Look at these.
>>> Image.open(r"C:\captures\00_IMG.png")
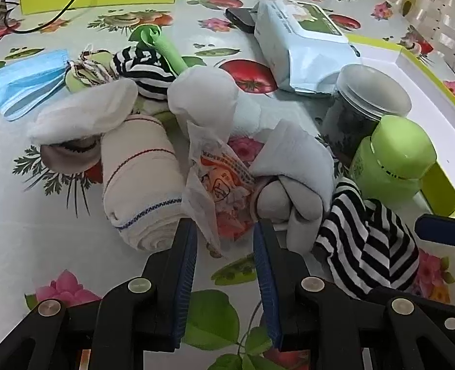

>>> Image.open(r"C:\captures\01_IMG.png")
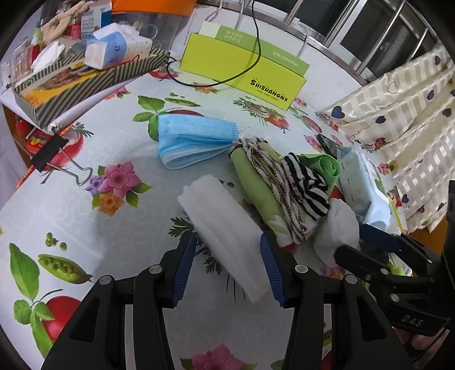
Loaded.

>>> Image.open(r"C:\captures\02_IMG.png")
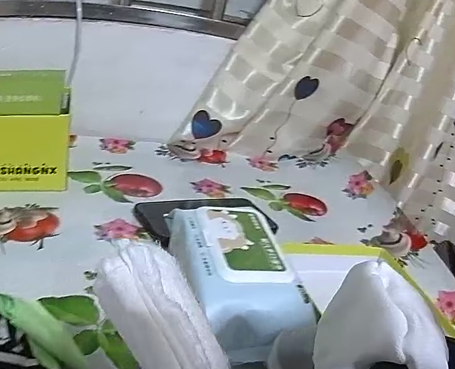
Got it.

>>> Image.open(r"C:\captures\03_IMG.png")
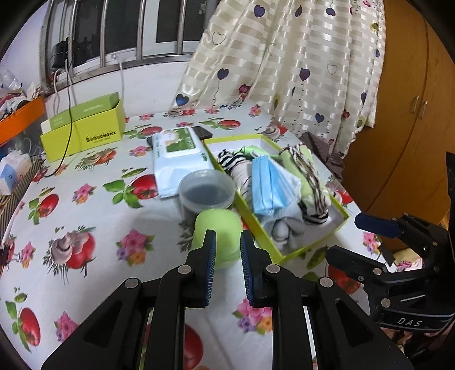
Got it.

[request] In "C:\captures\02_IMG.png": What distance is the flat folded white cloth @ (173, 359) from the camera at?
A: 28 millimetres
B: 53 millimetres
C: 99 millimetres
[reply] C
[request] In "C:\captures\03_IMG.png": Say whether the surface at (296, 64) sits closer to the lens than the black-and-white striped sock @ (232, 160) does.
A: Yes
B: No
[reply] B
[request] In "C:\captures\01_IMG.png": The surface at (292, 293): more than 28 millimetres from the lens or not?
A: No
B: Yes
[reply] B
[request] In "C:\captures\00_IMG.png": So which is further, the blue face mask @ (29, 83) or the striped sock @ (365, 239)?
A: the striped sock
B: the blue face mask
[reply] B
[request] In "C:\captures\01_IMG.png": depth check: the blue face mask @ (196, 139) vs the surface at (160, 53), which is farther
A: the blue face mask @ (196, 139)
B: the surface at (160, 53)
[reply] B
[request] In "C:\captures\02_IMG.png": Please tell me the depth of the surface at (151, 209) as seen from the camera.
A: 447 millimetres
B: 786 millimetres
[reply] A
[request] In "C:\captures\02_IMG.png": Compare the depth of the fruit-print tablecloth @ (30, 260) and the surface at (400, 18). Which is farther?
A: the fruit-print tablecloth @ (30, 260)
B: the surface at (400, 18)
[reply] B
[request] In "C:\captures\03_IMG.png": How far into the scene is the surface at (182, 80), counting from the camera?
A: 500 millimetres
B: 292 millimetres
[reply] A
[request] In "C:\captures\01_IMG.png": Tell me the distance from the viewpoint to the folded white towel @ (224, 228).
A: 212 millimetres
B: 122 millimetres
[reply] B
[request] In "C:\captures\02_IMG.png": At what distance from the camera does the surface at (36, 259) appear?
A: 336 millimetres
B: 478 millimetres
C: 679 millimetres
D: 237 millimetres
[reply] A
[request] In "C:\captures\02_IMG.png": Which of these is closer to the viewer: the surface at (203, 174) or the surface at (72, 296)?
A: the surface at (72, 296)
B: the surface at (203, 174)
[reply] A
